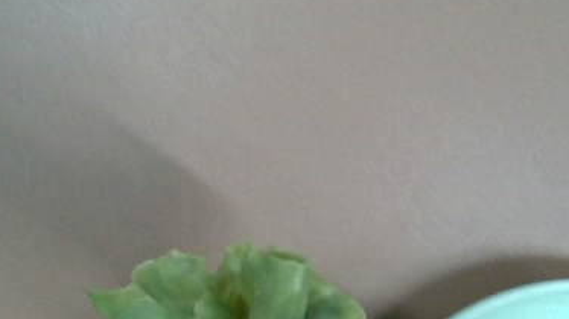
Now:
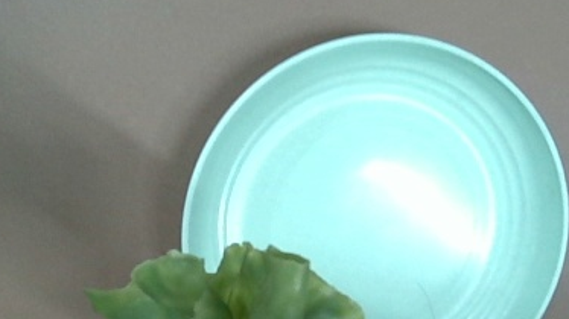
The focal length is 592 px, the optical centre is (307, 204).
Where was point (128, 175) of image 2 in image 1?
out of view
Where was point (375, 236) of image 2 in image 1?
out of view
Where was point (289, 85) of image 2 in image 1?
out of view
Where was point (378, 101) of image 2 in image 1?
out of view
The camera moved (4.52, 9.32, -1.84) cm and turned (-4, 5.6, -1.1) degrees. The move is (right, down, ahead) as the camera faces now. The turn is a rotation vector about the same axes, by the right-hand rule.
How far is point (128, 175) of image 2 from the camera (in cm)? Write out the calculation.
Match in image 1: out of view, so can't triangulate
Depth ≈ 29.4 cm
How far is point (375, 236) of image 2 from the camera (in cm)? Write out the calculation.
Match in image 1: out of view, so can't triangulate
Depth ≈ 31.1 cm
